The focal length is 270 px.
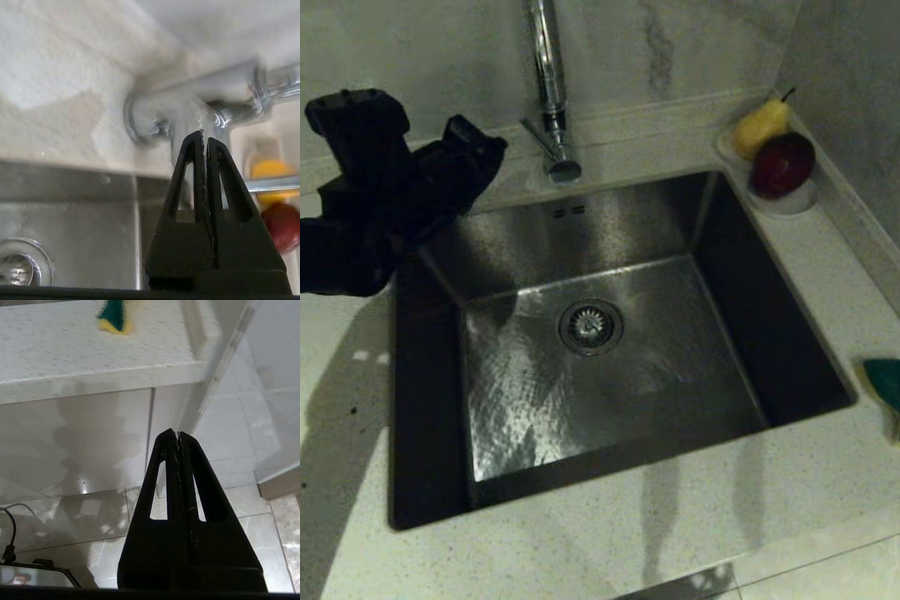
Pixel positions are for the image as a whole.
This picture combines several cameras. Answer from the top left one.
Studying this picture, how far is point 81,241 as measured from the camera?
0.446 meters

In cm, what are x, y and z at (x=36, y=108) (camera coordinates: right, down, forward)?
(-6.8, -2.5, 17.1)

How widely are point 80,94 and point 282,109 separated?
334 millimetres

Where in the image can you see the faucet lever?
(283, 182)

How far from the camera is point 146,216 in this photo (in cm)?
54.7

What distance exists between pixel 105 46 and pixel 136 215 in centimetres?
40.3

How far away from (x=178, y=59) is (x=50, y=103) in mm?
112

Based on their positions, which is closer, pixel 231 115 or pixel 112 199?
pixel 231 115

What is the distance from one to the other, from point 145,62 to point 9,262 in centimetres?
30.6

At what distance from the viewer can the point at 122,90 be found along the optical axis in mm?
231

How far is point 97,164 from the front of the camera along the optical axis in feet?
0.664

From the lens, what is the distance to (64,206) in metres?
0.429

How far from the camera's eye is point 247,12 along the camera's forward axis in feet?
0.659

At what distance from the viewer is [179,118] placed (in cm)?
20.4

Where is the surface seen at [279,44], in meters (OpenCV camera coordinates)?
(0.122, -0.099, 0.244)

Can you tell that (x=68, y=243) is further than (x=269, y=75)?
Yes

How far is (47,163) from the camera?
6.98 inches
